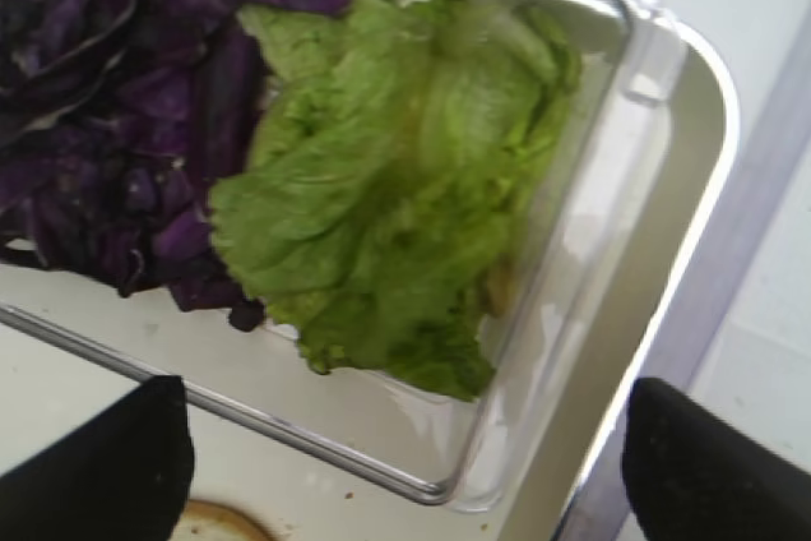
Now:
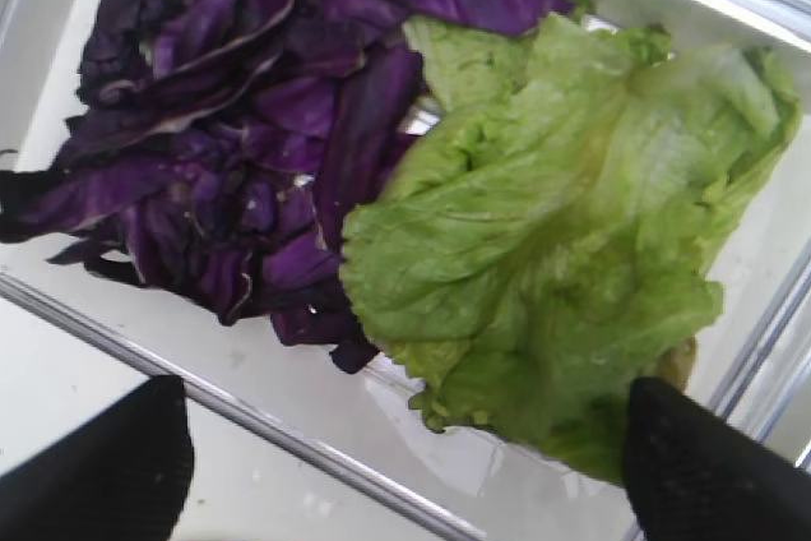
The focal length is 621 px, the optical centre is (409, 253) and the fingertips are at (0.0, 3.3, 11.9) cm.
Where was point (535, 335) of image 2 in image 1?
[378, 277]
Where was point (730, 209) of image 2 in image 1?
[529, 151]
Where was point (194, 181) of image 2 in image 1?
[77, 171]
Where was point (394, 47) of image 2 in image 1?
[232, 34]
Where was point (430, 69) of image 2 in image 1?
[267, 51]
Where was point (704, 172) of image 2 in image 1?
[511, 120]
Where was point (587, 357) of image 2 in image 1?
[407, 289]
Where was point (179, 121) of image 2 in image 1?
[48, 118]
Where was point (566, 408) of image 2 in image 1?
[397, 334]
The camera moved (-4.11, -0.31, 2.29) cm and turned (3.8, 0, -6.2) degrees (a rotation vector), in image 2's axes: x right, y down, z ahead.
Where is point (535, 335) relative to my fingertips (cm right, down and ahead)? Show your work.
In image 1: (378, 277)
Lens distortion: small
Without the rotation = (378, 277) rotated by (-3.8, 0, 6.2) degrees = (373, 315)
Parallax in x = 373 - 535 = -162 px
Pixels from centre = 373 - 409 = -36 px
Depth = (focal length * move right - pixels from centre * move ahead) / parallax = (621 * (-4.11) - (-36) * 2.29) / (-162) = (-2552.31 - (-82.44)) / (-162) = -2469.87 / (-162) = 15.2 cm
Right of the camera = (x - centre x) * depth / focal length = (535 - 409) * 15.2 / 621 = 3.1 cm
Down from the camera = (y - centre y) * depth / focal length = (335 - 253) * 15.2 / 621 = 2.0 cm
Offset = (right, down, depth) - fingertips = (3.1, 2.0, 15.2) - (0.0, 3.3, 11.9) = (3.1, -1.3, 3.3) cm
Between the fingers? no
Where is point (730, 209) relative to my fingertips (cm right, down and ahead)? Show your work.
In image 1: (529, 151)
Lens distortion: small
Without the rotation = (529, 151) rotated by (-3.8, 0, 6.2) degrees = (536, 206)
Parallax in x = 536 - 730 = -194 px
Pixels from centre = 536 - 409 = 127 px
Depth = (focal length * move right - pixels from centre * move ahead) / parallax = (621 * (-4.11) - 127 * 2.29) / (-194) = (-2552.31 - 290.83) / (-194) = -2843.14 / (-194) = 14.7 cm
Right of the camera = (x - centre x) * depth / focal length = (730 - 409) * 14.7 / 621 = 7.6 cm
Down from the camera = (y - centre y) * depth / focal length = (209 - 253) * 14.7 / 621 = -1.0 cm
Offset = (right, down, depth) - fingertips = (7.6, -1.0, 14.7) - (0.0, 3.3, 11.9) = (7.6, -4.3, 2.8) cm
Between the fingers? no
